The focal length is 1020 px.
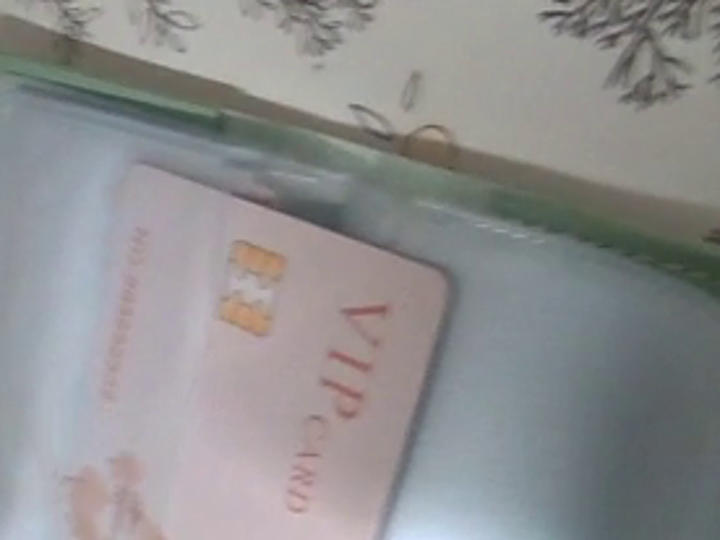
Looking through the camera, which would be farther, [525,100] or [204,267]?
[204,267]

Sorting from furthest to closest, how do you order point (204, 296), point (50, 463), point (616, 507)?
point (50, 463) > point (204, 296) > point (616, 507)

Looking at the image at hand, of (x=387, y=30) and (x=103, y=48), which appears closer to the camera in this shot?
(x=387, y=30)

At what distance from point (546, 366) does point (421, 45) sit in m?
0.044

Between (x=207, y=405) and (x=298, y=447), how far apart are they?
0.056ft

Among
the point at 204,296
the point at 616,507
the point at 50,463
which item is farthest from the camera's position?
the point at 50,463

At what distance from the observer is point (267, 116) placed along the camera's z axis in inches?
5.82

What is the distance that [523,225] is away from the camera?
128mm

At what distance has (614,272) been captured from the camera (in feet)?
0.401

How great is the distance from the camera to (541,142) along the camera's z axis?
0.127m

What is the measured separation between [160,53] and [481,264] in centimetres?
6.4

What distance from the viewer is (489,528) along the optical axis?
0.412 ft

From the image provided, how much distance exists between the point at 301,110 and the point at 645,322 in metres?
0.055

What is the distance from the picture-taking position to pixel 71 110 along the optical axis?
0.168 meters

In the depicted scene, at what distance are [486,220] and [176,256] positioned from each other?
50mm

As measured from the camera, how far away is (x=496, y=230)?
129 mm

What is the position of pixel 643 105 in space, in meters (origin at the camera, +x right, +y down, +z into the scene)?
(0.031, -0.018, 0.122)

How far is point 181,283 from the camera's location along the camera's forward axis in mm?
152

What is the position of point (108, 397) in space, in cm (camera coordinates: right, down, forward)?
(-4.1, 2.1, 16.2)

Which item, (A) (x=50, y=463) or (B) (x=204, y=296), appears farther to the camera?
(A) (x=50, y=463)

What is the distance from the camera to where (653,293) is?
0.120m

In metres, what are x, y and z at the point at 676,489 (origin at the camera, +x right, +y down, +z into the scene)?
(0.035, 0.024, 0.117)
